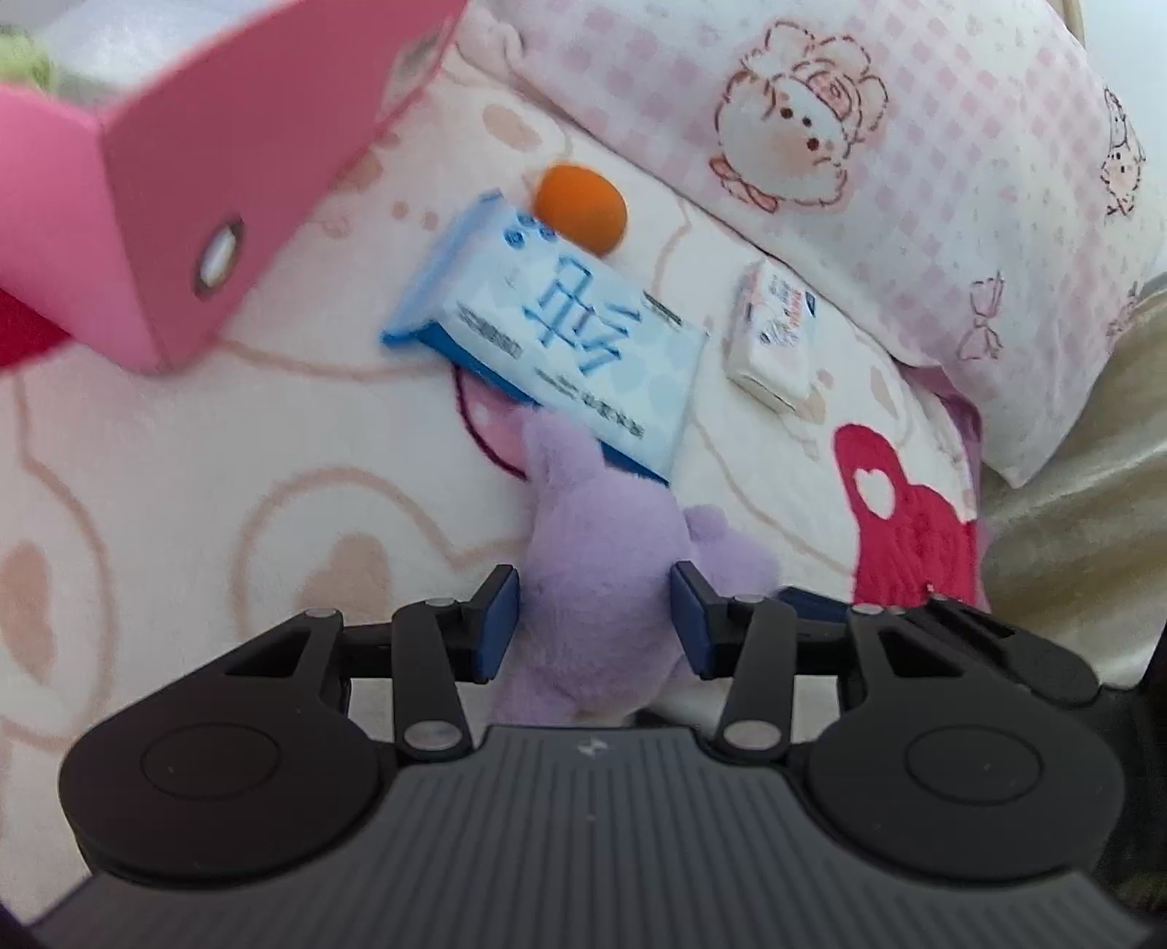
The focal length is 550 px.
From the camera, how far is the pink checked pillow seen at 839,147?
Roughly 27.2 centimetres from the viewpoint.
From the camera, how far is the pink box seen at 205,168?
Roughly 8.9 centimetres from the viewpoint.
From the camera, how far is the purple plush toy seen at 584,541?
Roughly 14.6 centimetres from the viewpoint.
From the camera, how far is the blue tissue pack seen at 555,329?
Roughly 19.7 centimetres from the viewpoint.
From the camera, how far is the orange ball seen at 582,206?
Roughly 21.2 centimetres from the viewpoint.
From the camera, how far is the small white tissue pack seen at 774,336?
Roughly 26.5 centimetres from the viewpoint.
